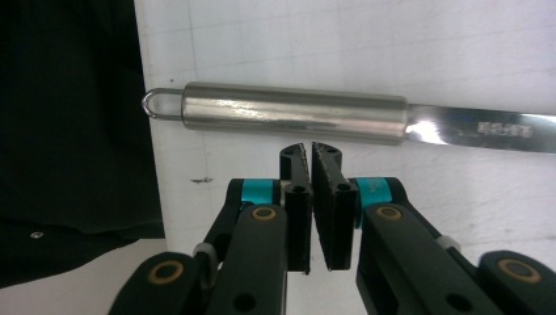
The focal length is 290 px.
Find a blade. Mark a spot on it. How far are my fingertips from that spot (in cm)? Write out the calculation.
Where the fingertips would meet: pixel (300, 173), depth ~ 11.2 cm
Blade: pixel (481, 127), depth ~ 12.1 cm
Forward = object depth - fingertip depth = 12.1 - 11.2 = 0.9 cm
Right of the fingertips ~ 7.8 cm
Down from the fingertips ~ -1.9 cm
Distance = sqrt(forward**2 + right**2 + down**2) = sqrt(0.9**2 + 7.8**2 + (-1.9)**2) = 8.1 cm
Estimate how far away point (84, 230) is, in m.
0.278
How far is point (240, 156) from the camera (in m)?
0.140
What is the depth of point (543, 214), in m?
0.133
